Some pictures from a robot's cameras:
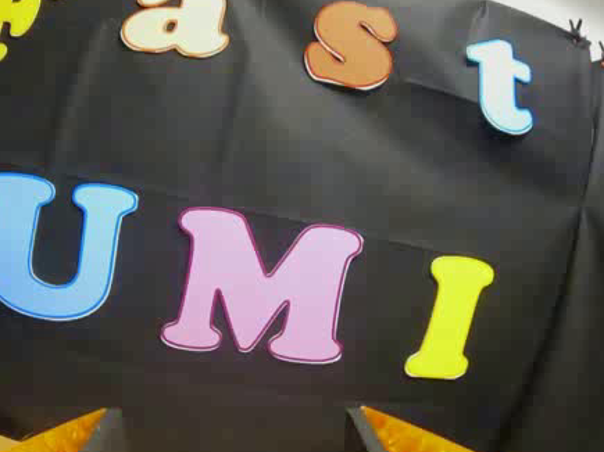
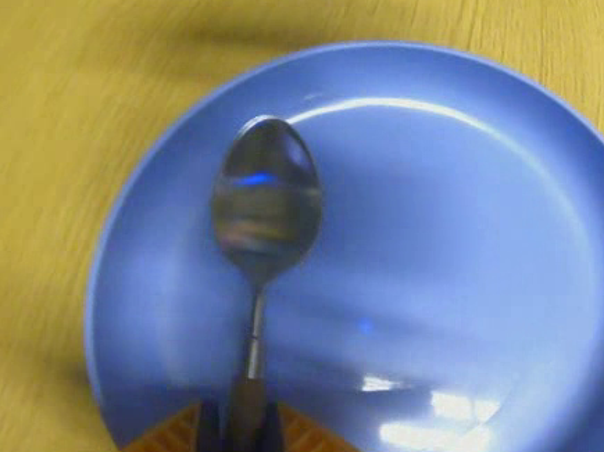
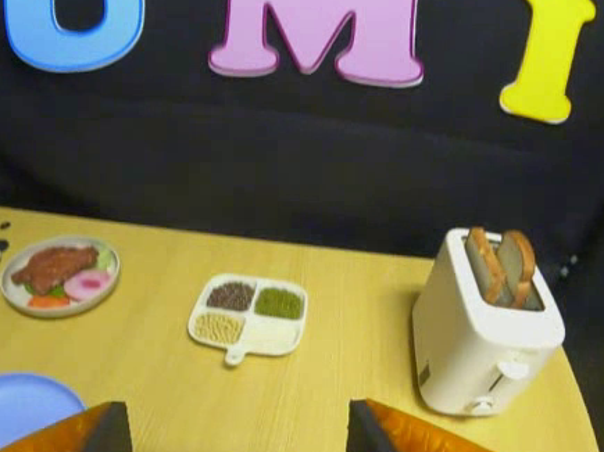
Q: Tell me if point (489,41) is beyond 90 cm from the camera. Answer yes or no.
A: No
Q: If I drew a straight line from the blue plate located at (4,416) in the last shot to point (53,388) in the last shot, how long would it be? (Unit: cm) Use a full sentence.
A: Measured in 3D, the distance from the blue plate located at (4,416) in the last shot to point (53,388) in the last shot is 7.8 cm.
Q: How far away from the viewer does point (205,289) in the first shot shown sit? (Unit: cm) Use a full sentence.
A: The distance between the lens and point (205,289) in the first shot shown is 82.1 cm.
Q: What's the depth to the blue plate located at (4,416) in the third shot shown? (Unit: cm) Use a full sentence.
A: The photo places the blue plate located at (4,416) in the third shot shown at a depth of 41.2 cm.
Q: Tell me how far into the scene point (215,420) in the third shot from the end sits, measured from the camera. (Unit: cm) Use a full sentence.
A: The estimated depth of point (215,420) in the third shot from the end from the camera is 81.1 cm.
